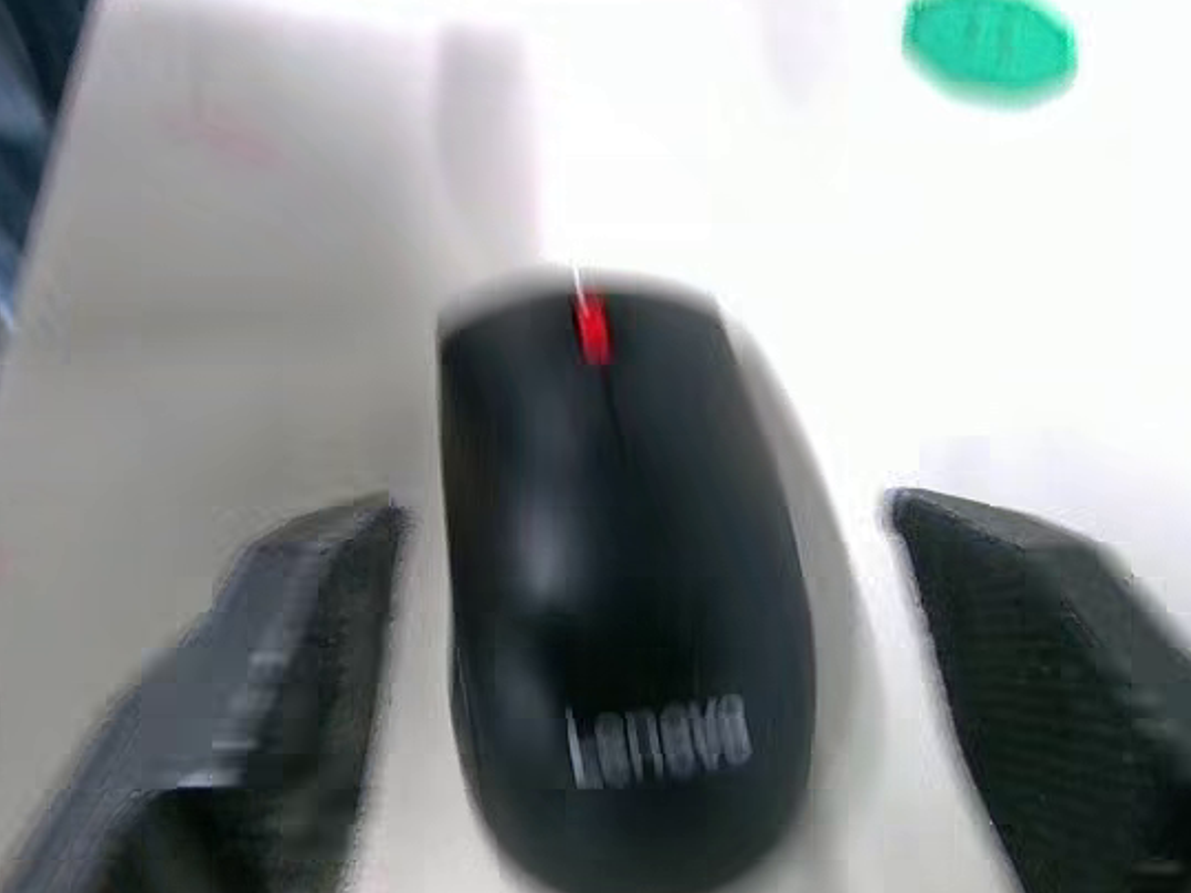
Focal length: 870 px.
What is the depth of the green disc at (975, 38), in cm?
23.5
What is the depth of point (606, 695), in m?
0.126
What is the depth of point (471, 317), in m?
0.165
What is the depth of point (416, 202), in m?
0.204
